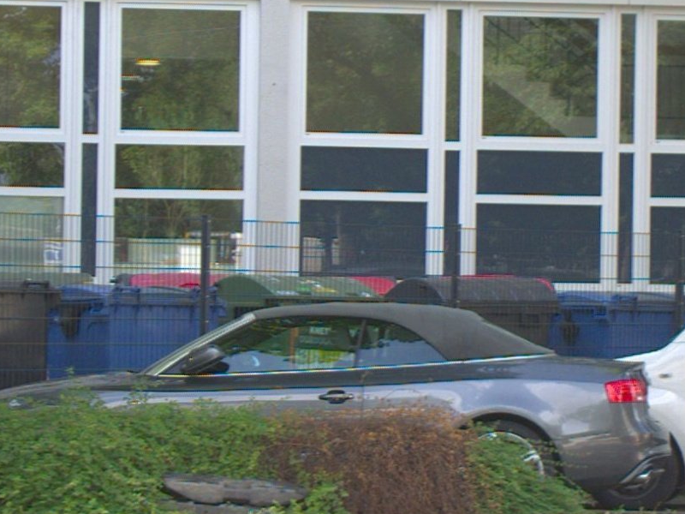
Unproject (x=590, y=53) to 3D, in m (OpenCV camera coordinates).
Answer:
(2.88, -2.36, 34.49)

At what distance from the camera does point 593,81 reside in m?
34.4

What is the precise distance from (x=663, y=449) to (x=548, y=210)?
480 inches

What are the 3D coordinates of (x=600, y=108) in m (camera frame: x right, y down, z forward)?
(2.82, -1.61, 32.29)

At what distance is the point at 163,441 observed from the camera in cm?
1618

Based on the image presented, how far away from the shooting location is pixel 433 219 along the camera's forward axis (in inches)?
1173

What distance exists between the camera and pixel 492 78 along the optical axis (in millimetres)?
29786

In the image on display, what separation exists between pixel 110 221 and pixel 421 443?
13237 mm

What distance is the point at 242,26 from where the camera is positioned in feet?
103

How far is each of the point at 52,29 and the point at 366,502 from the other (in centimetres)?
1906

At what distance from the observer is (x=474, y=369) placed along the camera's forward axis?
17.9m

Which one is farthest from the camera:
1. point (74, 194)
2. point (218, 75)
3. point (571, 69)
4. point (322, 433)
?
point (218, 75)

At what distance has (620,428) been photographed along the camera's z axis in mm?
17746

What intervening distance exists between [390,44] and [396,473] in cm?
1831

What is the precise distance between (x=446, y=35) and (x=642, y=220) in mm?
5074

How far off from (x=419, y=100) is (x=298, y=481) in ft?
60.8

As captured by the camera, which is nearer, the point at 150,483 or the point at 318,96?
the point at 150,483

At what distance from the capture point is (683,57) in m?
30.1

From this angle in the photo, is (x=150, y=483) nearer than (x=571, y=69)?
Yes

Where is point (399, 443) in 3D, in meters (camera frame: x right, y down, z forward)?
(0.32, 1.03, 16.36)

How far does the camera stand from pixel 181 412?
16.4 m

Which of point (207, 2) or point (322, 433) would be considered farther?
point (207, 2)

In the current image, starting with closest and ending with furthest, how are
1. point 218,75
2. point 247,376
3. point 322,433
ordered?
point 322,433
point 247,376
point 218,75
